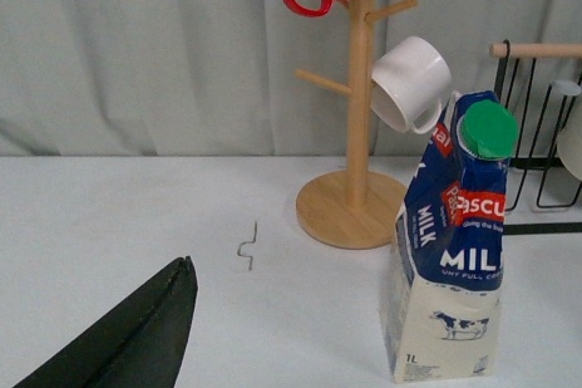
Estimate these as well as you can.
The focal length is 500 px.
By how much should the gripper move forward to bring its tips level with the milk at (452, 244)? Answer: 146 mm ahead.
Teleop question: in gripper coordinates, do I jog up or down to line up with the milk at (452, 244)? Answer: It's down in the gripper's frame.
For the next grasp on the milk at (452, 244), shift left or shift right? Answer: right
